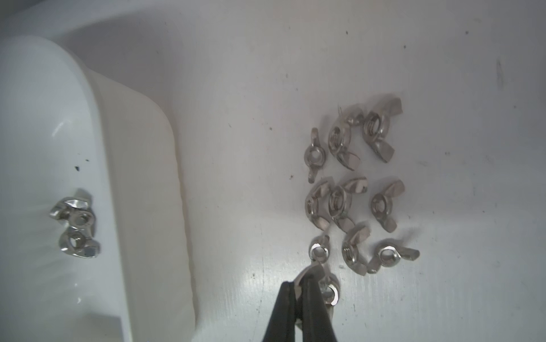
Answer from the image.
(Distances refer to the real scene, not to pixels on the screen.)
distance pixel (151, 182) to pixel (231, 85): 8.9 cm
distance pixel (274, 272) to pixel (128, 280): 9.6 cm
distance pixel (232, 271) to pixel (502, 296): 19.0 cm
shallower of pixel (151, 182) and pixel (126, 235): pixel (126, 235)
